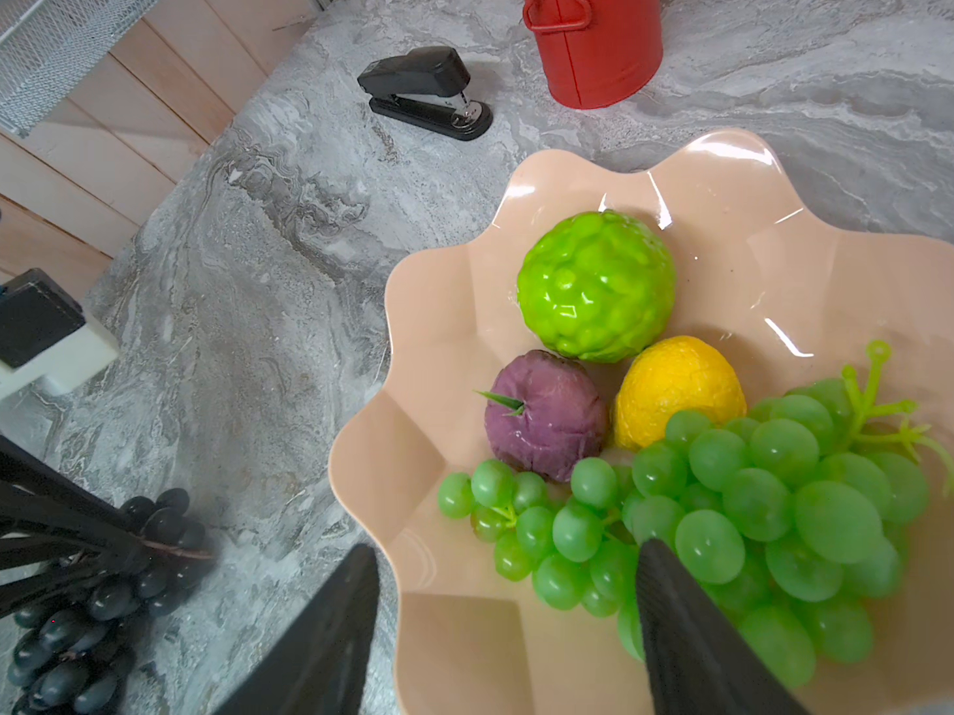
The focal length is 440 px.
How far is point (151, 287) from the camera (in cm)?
45.5
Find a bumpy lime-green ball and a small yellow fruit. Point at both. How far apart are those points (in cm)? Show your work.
Bumpy lime-green ball: at (597, 286), depth ≈ 17.8 cm
Small yellow fruit: at (675, 389), depth ≈ 17.4 cm
Gap across the image ≈ 4.9 cm
Depth gap = 17.8 - 17.4 = 0.4 cm
Straight-line distance = sqrt(gap across the image^2 + depth gap^2) = sqrt(4.9^2 + 0.4^2) = 4.9 cm
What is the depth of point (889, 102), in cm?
25.4
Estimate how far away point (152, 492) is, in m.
0.328
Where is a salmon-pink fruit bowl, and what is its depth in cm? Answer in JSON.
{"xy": [788, 256], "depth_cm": 19.4}
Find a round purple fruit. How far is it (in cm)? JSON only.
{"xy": [543, 420], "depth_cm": 18.4}
